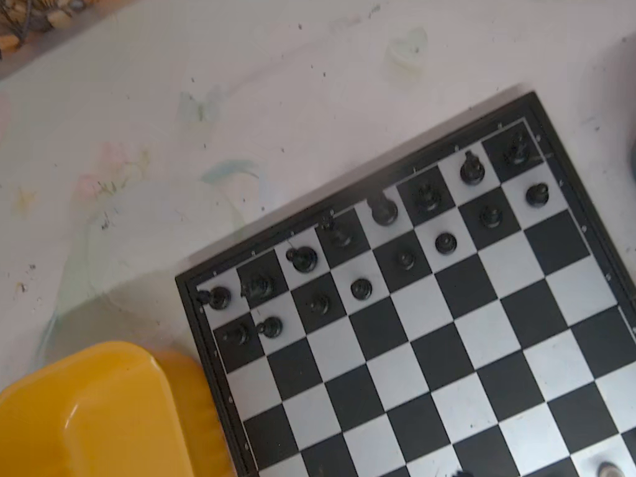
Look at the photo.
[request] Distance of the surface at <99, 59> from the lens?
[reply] 46.5 centimeters.
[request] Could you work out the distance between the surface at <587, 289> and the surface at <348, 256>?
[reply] 17.6 centimeters.
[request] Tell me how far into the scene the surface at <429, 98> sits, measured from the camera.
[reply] 34.6 centimeters.
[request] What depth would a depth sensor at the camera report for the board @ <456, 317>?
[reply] 29.1 centimeters.
